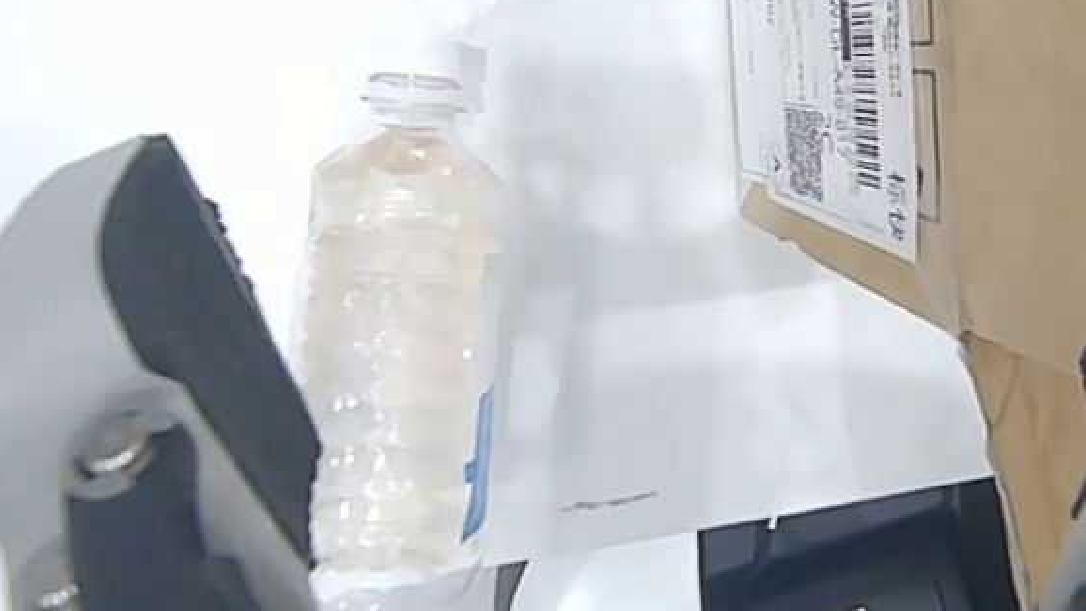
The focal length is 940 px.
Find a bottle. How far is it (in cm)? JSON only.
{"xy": [396, 341], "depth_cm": 33.3}
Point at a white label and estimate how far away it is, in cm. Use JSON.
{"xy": [820, 6], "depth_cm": 25.2}
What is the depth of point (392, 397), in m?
0.330
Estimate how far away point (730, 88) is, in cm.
39.7
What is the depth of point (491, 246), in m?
0.340
